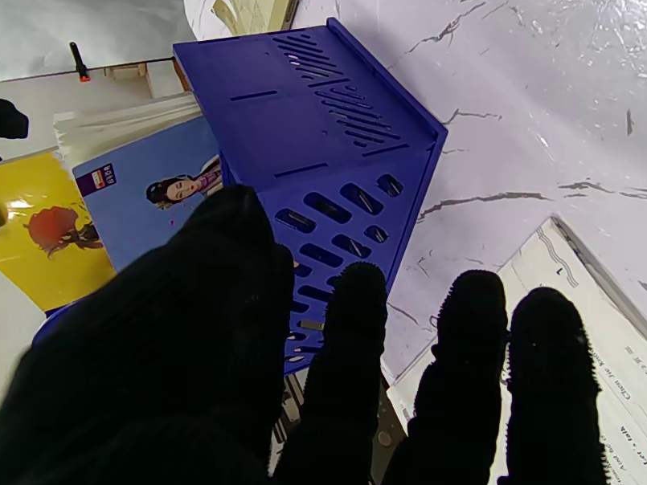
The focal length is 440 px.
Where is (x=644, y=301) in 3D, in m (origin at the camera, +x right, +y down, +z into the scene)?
(0.133, 0.025, 0.180)

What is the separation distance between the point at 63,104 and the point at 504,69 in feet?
3.506

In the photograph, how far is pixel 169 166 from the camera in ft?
1.042

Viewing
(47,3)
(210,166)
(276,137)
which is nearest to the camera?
(276,137)

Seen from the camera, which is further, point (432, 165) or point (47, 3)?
point (47, 3)

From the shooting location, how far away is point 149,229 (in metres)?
0.356

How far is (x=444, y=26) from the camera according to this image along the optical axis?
0.799 ft

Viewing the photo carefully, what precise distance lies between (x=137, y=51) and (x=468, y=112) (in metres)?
2.185

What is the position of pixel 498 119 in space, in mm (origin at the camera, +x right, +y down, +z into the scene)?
(89, -63, 225)

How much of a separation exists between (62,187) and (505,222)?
0.329 m

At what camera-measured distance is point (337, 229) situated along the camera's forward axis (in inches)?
11.51

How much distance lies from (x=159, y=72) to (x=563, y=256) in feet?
3.762

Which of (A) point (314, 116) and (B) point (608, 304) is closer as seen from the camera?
(B) point (608, 304)

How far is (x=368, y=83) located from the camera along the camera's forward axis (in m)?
0.302

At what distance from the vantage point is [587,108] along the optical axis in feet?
0.591

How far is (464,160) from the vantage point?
0.846ft

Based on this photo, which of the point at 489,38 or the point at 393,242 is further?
the point at 393,242

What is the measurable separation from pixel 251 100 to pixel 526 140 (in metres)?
0.165

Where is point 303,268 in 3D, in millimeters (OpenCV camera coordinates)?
(-14, 19, 309)

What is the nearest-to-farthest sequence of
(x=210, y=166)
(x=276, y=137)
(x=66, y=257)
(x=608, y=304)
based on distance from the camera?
1. (x=608, y=304)
2. (x=276, y=137)
3. (x=210, y=166)
4. (x=66, y=257)

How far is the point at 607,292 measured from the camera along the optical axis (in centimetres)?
19.4

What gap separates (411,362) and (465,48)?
257 millimetres

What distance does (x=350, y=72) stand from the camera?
31.0cm
